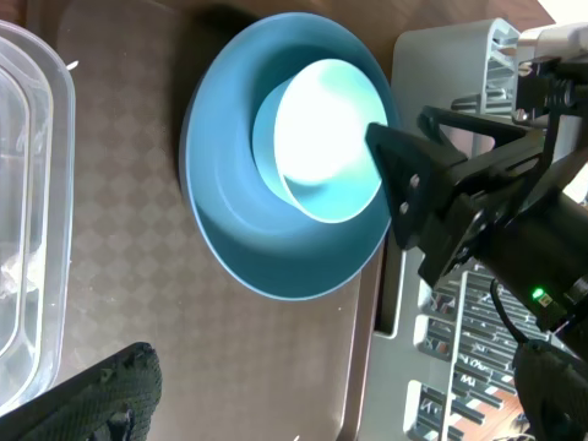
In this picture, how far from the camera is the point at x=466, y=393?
The range from the camera to the point at x=466, y=393 is 46.0 centimetres.

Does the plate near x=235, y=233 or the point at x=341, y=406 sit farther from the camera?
Of the pair the plate near x=235, y=233 and the point at x=341, y=406, the one farther out is the point at x=341, y=406.

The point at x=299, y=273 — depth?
The distance between the camera and the point at x=299, y=273 comes out to 31.9 centimetres.

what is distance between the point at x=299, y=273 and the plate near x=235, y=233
From the point at x=299, y=273 to the plate near x=235, y=233 it is 5.9 centimetres.

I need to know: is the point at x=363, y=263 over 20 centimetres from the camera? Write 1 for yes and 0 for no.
1

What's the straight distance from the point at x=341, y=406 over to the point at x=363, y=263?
The segment joining the point at x=341, y=406 and the point at x=363, y=263 has a length of 18.3 centimetres.

